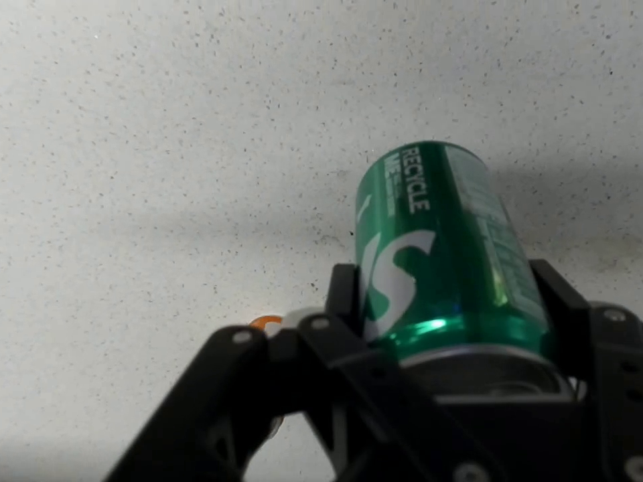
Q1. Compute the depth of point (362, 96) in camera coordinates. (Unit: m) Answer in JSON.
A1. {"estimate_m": 0.365}

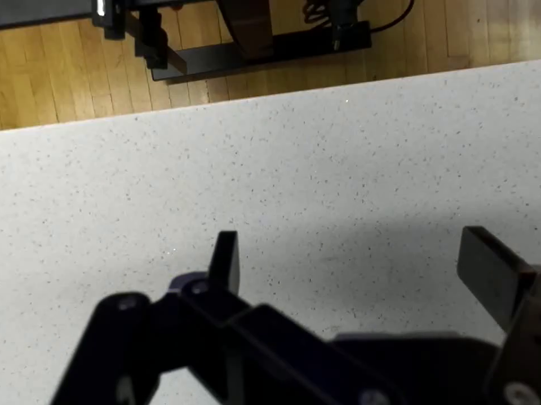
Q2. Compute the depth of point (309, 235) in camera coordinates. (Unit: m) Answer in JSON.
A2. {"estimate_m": 0.385}

